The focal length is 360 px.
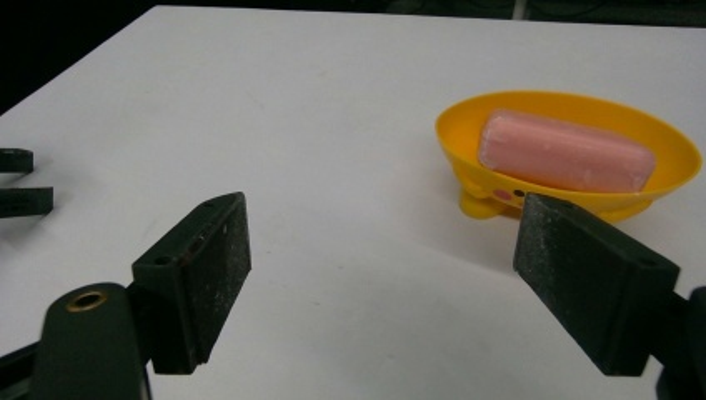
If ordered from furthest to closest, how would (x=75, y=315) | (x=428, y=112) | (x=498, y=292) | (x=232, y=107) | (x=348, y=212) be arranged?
(x=232, y=107), (x=428, y=112), (x=348, y=212), (x=498, y=292), (x=75, y=315)

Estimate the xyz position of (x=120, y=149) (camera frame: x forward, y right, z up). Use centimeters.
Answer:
(35.8, -23.1, 5.0)

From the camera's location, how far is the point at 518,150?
6.91 inches

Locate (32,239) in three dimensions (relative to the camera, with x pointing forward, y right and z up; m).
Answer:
(0.303, -0.270, -0.033)

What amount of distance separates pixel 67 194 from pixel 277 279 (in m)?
0.24

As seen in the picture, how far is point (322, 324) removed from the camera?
21.4 centimetres

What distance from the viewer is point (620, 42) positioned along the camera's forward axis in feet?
1.05

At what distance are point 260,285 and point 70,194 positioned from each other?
228 millimetres

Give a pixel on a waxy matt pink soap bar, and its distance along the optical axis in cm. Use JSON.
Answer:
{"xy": [565, 152], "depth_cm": 17.0}

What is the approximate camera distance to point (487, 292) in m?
0.21

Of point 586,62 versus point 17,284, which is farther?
point 586,62

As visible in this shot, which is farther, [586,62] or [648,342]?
[586,62]

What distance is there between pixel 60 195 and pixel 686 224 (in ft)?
1.58

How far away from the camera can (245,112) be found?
1.156 feet

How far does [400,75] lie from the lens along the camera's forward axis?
0.34 metres

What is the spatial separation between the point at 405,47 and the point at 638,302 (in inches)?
13.89

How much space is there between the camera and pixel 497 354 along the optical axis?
18.7 cm

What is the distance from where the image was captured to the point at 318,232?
25.4 centimetres
